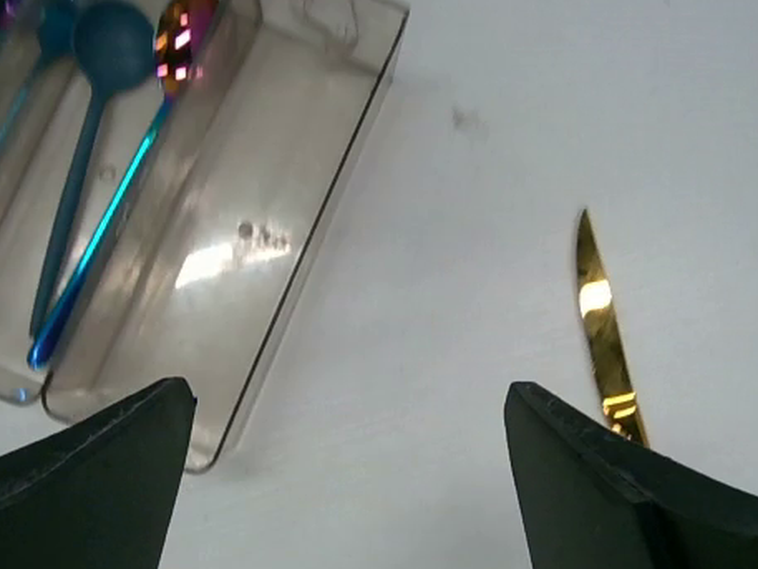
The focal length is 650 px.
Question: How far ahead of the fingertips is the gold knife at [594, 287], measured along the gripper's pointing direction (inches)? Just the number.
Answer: 6.0

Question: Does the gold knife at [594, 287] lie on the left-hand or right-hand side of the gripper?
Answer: right

